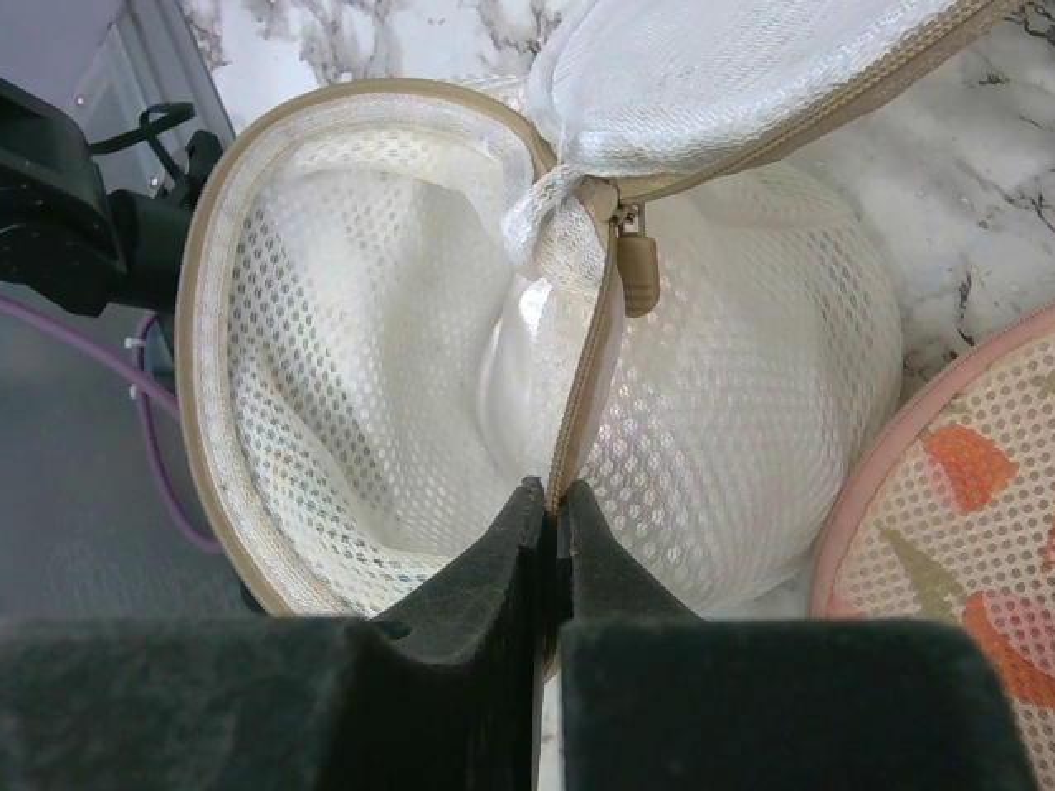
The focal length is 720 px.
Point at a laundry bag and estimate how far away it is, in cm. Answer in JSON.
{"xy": [409, 239], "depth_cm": 21.6}
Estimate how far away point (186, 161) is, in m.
0.469
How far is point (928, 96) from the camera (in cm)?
22.4
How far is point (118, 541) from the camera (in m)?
0.484
